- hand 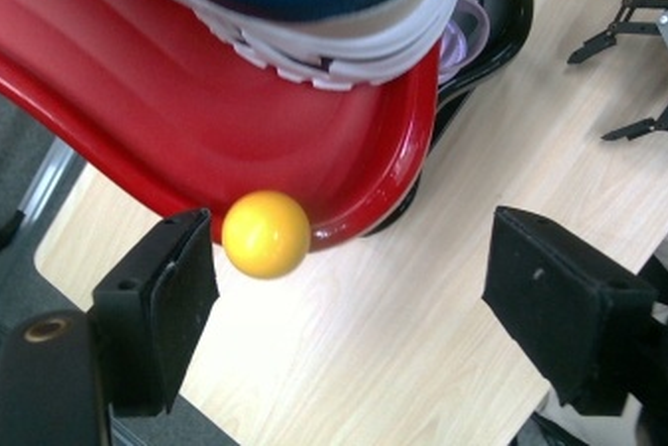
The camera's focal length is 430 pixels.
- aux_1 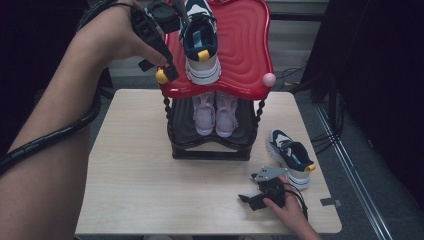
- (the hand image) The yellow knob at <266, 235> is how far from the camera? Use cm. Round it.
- Looks like 14cm.
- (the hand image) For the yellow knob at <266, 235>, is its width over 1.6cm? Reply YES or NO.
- YES
